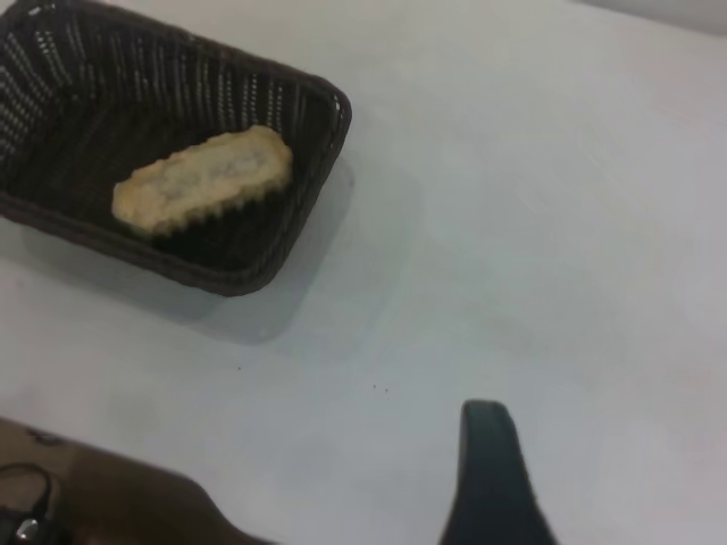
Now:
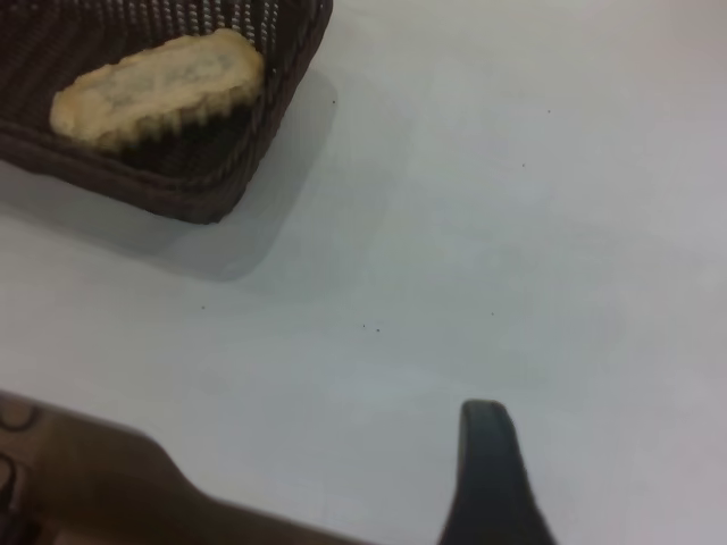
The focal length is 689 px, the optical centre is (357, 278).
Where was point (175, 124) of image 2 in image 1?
[218, 212]
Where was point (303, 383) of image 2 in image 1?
[323, 436]
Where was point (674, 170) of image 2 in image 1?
[648, 249]
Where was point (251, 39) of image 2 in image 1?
[281, 133]
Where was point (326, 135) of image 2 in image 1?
[344, 214]
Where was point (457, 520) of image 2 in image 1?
on the gripper
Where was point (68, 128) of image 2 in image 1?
[128, 217]
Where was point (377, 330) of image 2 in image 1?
[386, 391]
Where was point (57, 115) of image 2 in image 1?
[118, 205]
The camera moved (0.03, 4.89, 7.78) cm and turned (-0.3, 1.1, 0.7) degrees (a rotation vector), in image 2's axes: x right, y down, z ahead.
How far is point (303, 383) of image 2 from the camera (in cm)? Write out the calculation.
Match in image 1: (323, 436)
Lens distortion: small
Corrected for the turn = (323, 436) rotated by (0.3, -1.1, -0.7) degrees = (312, 433)
Shift in y = 433 - 383 = 50 px
Pixels from centre = 433 - 278 = 155 px
Depth = (focal length * move down - pixels from centre * move ahead) / shift = (689 * 4.89 - 155 * 7.78) / 50 = (3369.21 - 1205.9) / 50 = 2163.31 / 50 = 43.3 cm
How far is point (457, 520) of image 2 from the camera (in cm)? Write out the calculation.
Match in image 1: it moves with the camera, so can't triangulate
Depth ≈ 8.8 cm
